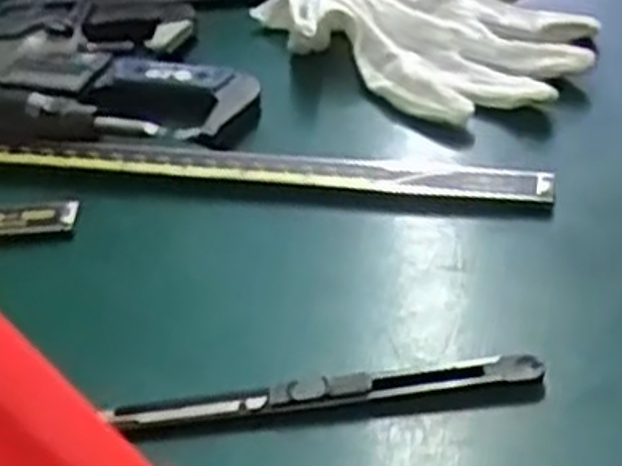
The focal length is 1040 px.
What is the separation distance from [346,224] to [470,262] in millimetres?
54

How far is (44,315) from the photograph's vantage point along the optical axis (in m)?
0.385

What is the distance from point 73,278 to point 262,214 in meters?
0.074

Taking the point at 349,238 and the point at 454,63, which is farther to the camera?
the point at 454,63

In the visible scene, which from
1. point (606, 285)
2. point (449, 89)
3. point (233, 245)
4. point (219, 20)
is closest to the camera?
point (606, 285)

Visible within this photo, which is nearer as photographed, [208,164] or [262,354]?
[262,354]

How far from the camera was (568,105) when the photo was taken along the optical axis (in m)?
0.431

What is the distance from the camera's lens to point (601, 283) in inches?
14.09

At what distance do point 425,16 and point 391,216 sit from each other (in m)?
0.115

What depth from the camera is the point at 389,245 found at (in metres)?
0.390

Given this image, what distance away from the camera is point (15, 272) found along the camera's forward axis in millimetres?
394

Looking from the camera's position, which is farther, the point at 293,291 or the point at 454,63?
the point at 454,63

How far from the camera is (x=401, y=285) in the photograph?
0.375 meters

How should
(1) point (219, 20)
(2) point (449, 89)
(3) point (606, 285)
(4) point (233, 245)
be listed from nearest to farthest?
(3) point (606, 285) → (4) point (233, 245) → (2) point (449, 89) → (1) point (219, 20)

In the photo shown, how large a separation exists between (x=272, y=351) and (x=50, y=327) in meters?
0.082

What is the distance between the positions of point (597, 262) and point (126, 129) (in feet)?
0.645

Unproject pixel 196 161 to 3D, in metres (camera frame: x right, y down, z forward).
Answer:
(-0.045, -0.028, 0.418)

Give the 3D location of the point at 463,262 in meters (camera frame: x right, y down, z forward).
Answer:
(0.055, 0.011, 0.374)

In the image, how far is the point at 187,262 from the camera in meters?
0.389

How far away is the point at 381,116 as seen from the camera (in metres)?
0.446

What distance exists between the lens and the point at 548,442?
31.5 centimetres

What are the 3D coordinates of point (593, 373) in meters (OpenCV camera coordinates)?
(0.091, 0.045, 0.328)

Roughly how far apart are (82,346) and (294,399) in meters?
0.093
